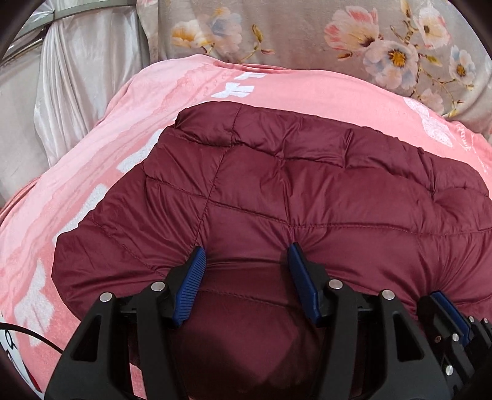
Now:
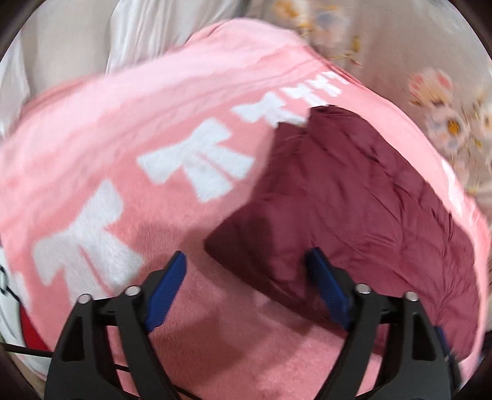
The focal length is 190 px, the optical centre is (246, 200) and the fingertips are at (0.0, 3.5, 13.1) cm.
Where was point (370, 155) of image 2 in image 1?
[230, 141]
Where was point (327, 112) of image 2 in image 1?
[178, 123]
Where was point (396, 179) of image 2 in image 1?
[288, 151]
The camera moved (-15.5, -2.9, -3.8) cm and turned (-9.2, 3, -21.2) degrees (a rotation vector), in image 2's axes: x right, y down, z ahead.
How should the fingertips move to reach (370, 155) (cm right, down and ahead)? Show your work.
Same point in image 1: (230, 141)
Lens distortion: too large to triangulate
Depth by eye ≈ 19.9 cm
Right of the camera ≈ 15.7 cm
Down from the camera ≈ -5.7 cm
Offset = (right, down, depth) − fingertips = (15.7, -5.7, 19.9) − (0.0, 3.5, 13.1) = (15.7, -9.2, 6.8) cm
Would closing now pinch that exact spot? no
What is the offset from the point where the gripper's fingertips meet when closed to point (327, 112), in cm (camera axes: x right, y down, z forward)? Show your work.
Same point in image 1: (178, 123)
Lens distortion: too large to triangulate
Depth by eye ≈ 22.1 cm
Right of the camera ≈ 11.0 cm
Down from the camera ≈ -11.8 cm
Offset = (right, down, depth) − fingertips = (11.0, -11.8, 22.1) − (0.0, 3.5, 13.1) = (11.0, -15.3, 9.0) cm
Would closing now pinch that exact spot? no
